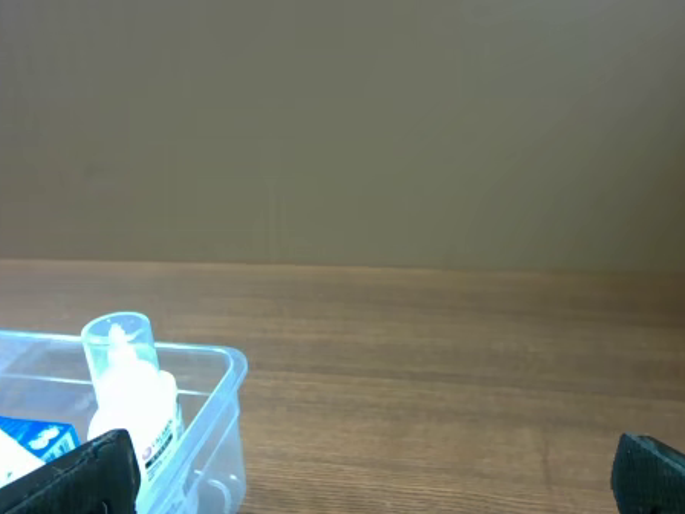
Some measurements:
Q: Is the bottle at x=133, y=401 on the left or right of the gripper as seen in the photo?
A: Left
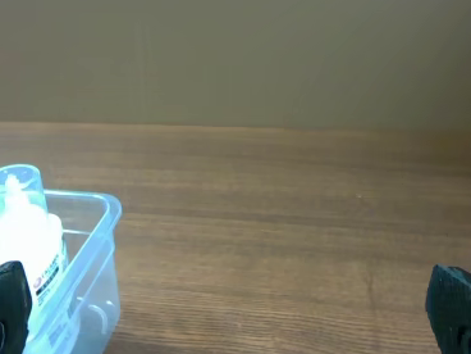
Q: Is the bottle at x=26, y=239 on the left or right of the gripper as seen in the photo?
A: Left
